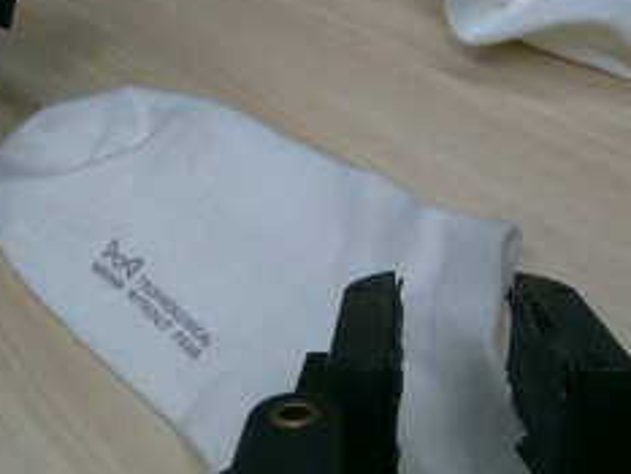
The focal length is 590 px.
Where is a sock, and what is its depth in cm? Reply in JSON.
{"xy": [190, 234], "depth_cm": 16.2}
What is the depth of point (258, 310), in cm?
14.8
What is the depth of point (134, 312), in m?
0.151
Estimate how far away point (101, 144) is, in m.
0.181
